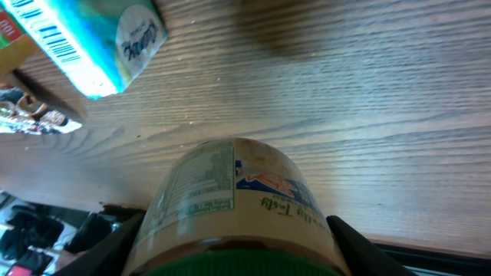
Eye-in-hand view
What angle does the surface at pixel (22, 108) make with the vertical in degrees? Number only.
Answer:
16
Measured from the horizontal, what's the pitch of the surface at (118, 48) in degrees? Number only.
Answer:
87
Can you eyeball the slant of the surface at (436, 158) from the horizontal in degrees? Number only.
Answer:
0
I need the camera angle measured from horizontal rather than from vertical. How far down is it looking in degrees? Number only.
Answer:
37
